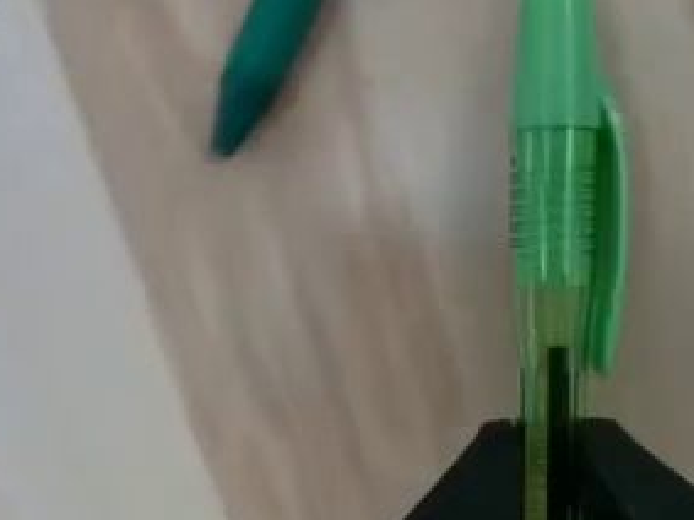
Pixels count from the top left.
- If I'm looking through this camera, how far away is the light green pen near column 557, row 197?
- Roughly 0.095 metres.
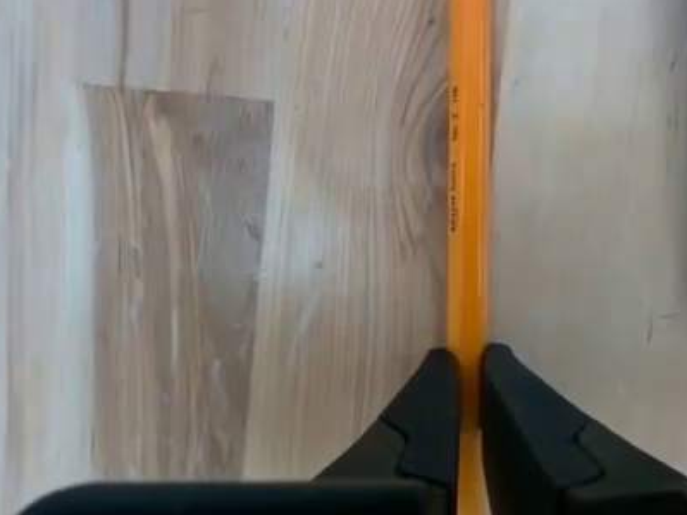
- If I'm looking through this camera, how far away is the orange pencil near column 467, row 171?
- Roughly 0.102 metres.
